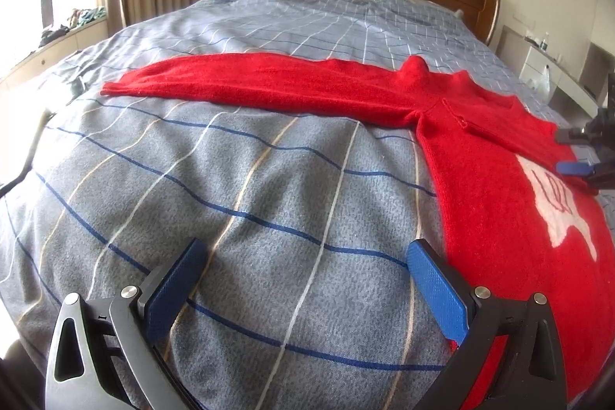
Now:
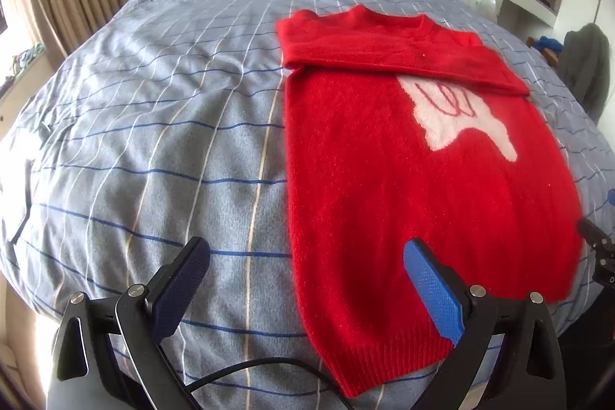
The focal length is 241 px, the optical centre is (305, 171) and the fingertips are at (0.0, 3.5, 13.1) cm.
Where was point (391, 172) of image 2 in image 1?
[532, 266]
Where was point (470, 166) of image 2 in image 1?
[575, 265]
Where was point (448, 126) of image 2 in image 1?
[559, 222]
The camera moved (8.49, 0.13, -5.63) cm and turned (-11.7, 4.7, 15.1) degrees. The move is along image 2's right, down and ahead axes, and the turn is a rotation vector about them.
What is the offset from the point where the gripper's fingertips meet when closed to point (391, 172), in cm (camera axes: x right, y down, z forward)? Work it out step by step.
Match in image 1: (532, 266)
Lens distortion: too large to triangulate
Depth ≈ 16.9 cm
Right of the camera ≈ 6.3 cm
Down from the camera ≈ 0.0 cm
From the fingertips = (right, down, depth) - fingertips = (6.3, 0.0, 16.9) - (0.0, 3.5, 13.1) = (6.3, -3.5, 3.8) cm
If I closed now, would that point be between the fingertips? no
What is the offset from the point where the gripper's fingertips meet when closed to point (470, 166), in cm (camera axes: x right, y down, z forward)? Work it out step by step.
Match in image 1: (575, 265)
Lens distortion: too large to triangulate
Depth ≈ 16.6 cm
Right of the camera ≈ 13.8 cm
Down from the camera ≈ -0.4 cm
From the fingertips = (right, down, depth) - fingertips = (13.8, -0.4, 16.6) - (0.0, 3.5, 13.1) = (13.8, -3.9, 3.5) cm
If I closed now, would that point be between the fingertips? no
